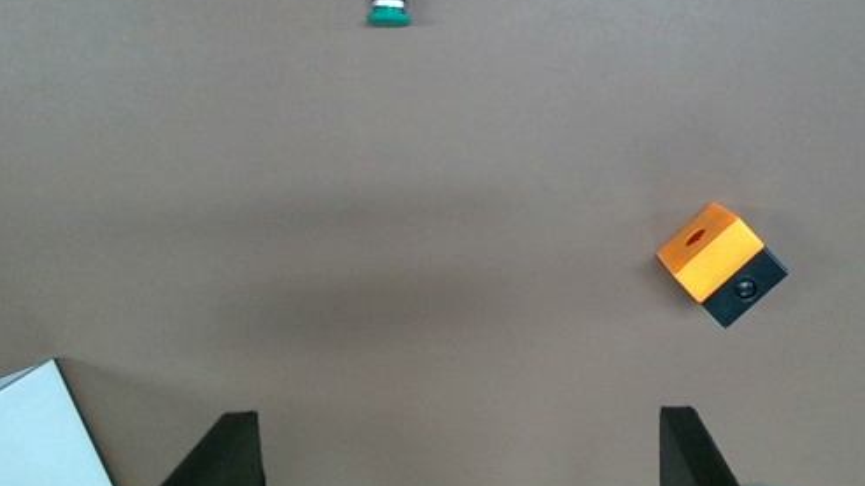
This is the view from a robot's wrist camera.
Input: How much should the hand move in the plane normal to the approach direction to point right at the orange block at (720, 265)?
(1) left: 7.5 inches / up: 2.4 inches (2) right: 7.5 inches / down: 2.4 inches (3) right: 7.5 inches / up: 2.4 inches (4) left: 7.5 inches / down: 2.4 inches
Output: (2) right: 7.5 inches / down: 2.4 inches
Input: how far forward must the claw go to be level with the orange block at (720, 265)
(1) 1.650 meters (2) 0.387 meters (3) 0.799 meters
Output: (2) 0.387 meters
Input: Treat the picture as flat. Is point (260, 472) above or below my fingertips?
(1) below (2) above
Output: (1) below
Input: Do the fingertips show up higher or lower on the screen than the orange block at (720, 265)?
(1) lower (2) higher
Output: (1) lower
